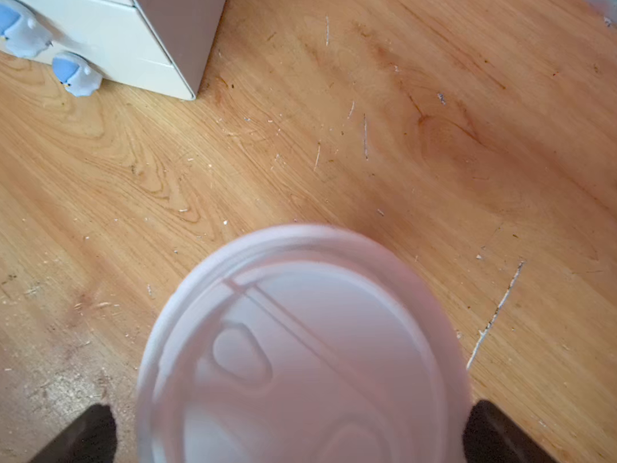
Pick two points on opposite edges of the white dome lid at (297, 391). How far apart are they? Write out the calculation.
Actual span ≈ 8.2 cm
Opposite edges: (138, 391), (468, 391)
Span in pixels = 468 - 138 = 330 px
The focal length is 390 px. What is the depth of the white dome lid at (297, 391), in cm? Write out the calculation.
Depth = focal length × actual span / span in pixels = 390 × 8.2 / 330 = 9.7 cm
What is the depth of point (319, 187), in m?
0.287
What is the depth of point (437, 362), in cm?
9.7
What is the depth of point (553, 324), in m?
0.261
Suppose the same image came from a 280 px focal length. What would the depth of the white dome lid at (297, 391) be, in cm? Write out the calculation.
Depth = focal length × actual span / span in pixels = 280 × 8.2 / 330 = 7.0 cm
